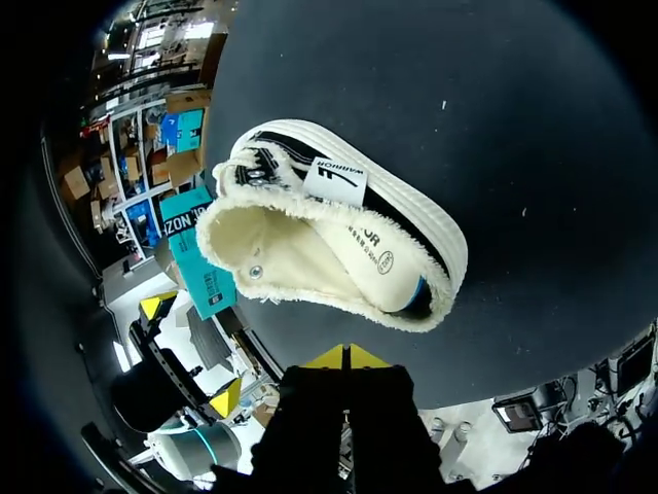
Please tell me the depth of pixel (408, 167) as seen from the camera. Roughly 13.4 centimetres from the viewpoint.
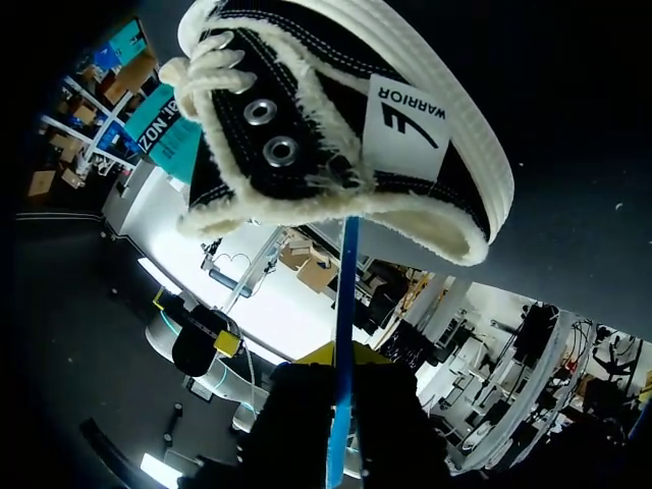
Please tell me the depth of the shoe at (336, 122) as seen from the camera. Roughly 5.9 centimetres from the viewpoint.
